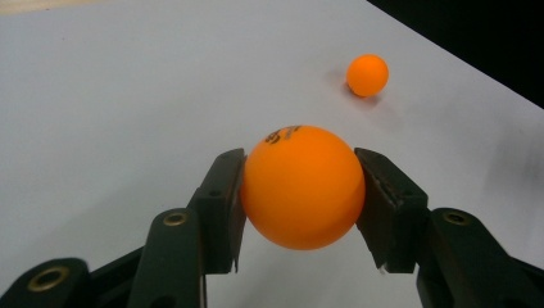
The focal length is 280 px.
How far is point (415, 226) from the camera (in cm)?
6.7
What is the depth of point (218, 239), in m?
0.072
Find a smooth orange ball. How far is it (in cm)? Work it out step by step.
Position in the image: (367, 75)
Edges: (353, 60), (381, 89)
Span in pixels = sqrt((381 - 353)^2 + (89 - 60)^2) = 40 px
Real span: about 3.8 cm
Depth = focal length * real span / span in pixels = 280 * 3.8 / 40 = 26.6 cm
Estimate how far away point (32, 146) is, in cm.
17.4
